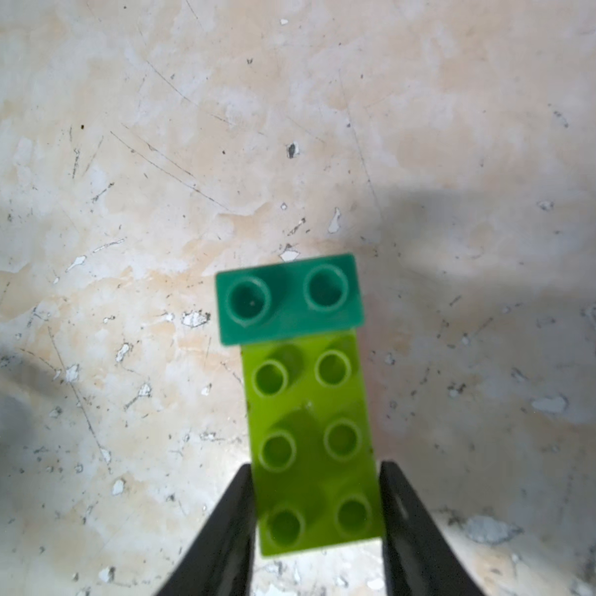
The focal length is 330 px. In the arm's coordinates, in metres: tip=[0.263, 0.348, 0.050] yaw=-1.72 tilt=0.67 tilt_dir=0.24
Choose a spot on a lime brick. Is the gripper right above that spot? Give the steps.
Lime brick: at (312, 439)
Where the gripper would land: (309, 480)
Offset right in the image ≈ 0.004 m
Offset up in the image ≈ 0.014 m
Image right, in the arm's axes = (cos(yaw), sin(yaw)) = (cos(-1.72), sin(-1.72)) = (-0.149, -0.989)
Image up, in the arm's axes = (-sin(yaw), cos(yaw)) = (0.989, -0.149)
Move = offset right · image right + offset up · image up = 0.004 · (-0.149, -0.989) + 0.014 · (0.989, -0.149) = (0.013, -0.006) m
Target = tip + move = (0.263, 0.348) + (0.013, -0.006) = (0.276, 0.342) m
Length of the move = √(0.013² + (-0.006)²) = 0.014 m
Lined up (within 0.02 m)? 0.014 < 0.02, so yes
